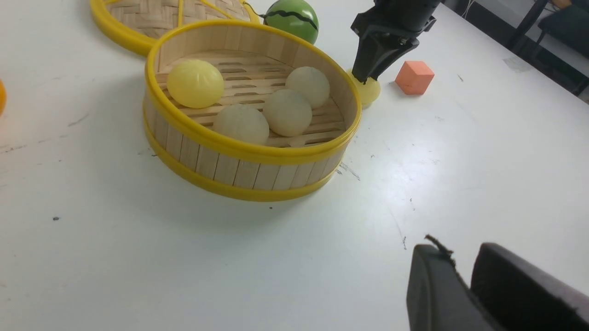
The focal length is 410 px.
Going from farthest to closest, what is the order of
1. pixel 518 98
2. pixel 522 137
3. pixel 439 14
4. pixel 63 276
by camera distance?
pixel 439 14, pixel 518 98, pixel 522 137, pixel 63 276

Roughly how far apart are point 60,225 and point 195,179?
114 millimetres

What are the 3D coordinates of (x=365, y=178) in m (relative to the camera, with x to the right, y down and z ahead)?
(0.077, 0.008, 0.465)

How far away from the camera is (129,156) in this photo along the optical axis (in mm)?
390

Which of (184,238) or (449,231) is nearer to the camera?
(184,238)

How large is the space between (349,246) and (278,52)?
0.264 m

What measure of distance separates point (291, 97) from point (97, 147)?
189mm

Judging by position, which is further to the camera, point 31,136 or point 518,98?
point 518,98

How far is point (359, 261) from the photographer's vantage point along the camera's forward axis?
382mm

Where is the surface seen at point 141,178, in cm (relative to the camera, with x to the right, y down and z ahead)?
(-14.1, 0.7, 37.7)

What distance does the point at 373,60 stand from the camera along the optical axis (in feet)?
1.631

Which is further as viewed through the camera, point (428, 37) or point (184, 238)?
point (428, 37)

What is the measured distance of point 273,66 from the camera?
1.684 feet

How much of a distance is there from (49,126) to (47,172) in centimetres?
5.7

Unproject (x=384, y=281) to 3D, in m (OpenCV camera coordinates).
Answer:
(0.079, 0.100, 0.376)

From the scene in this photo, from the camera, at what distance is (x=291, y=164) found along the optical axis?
37.0cm

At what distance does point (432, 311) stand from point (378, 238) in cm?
32.8

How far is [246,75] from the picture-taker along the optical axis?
483mm

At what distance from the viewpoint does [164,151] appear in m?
0.390

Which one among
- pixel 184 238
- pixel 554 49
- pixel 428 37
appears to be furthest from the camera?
pixel 554 49

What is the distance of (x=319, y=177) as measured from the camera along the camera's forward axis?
0.412 metres

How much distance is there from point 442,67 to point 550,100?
216 millimetres

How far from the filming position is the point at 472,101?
2.180ft
